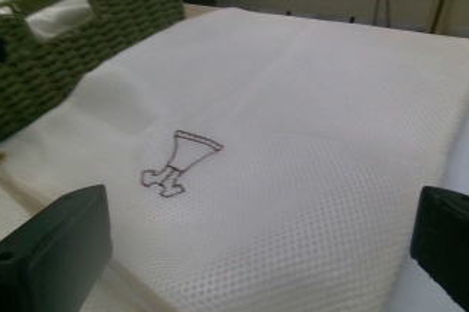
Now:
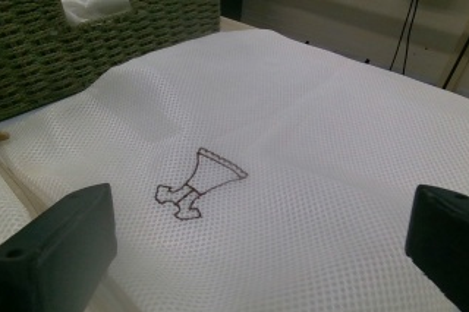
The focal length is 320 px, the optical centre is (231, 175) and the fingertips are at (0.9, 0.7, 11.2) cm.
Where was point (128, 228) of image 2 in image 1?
[120, 213]
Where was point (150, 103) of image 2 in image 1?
[126, 99]
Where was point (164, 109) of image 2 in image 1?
[140, 102]
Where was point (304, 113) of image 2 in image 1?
[271, 80]
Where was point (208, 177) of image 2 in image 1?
[187, 156]
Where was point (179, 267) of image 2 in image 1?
[168, 236]
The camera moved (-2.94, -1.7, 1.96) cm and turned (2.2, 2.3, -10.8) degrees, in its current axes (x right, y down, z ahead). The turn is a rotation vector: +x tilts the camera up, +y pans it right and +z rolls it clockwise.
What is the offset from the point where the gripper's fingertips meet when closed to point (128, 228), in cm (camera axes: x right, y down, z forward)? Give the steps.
In image 1: (120, 213)
Lens distortion: small
With the camera's turn undone = (120, 213) rotated by (-2.2, -2.3, 10.8) degrees = (99, 203)
Disparity in x = 99 − 128 = -29 px
Pixels from centre = 99 − 231 = -132 px
Depth = (focal length × move right − pixels from centre × move ahead) / disparity = (320 × (-2.94) − (-132) × 1.96) / (-29) = (-940.8 − (-258.72)) / (-29) = -682.08 / (-29) = 23.5 cm
Right of the camera = (x − centre x) × depth / focal length = (128 − 231) × 23.5 / 320 = -7.6 cm
Down from the camera = (y − centre y) × depth / focal length = (228 − 175) × 23.5 / 320 = 3.9 cm
From the fingertips = (right, down, depth) − fingertips = (-7.6, 3.9, 23.5) − (0.9, 0.7, 11.2) = (-8.5, 3.2, 12.3) cm
If I closed now, would that point be between the fingertips? no
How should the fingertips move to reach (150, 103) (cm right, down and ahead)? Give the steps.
In image 1: (126, 99)
Lens distortion: small
With the camera's turn undone = (126, 99) rotated by (-2.2, -2.3, 10.8) degrees = (128, 91)
Disparity in x = 128 − 150 = -22 px
Pixels from centre = 128 − 231 = -103 px
Depth = (focal length × move right − pixels from centre × move ahead) / disparity = (320 × (-2.94) − (-103) × 1.96) / (-22) = (-940.8 − (-201.88)) / (-22) = -738.92 / (-22) = 33.6 cm
Right of the camera = (x − centre x) × depth / focal length = (150 − 231) × 33.6 / 320 = -8.5 cm
Down from the camera = (y − centre y) × depth / focal length = (103 − 175) × 33.6 / 320 = -7.6 cm
From the fingertips = (right, down, depth) − fingertips = (-8.5, -7.6, 33.6) − (0.9, 0.7, 11.2) = (-9.4, -8.3, 22.4) cm
If I closed now, would that point be between the fingertips? no
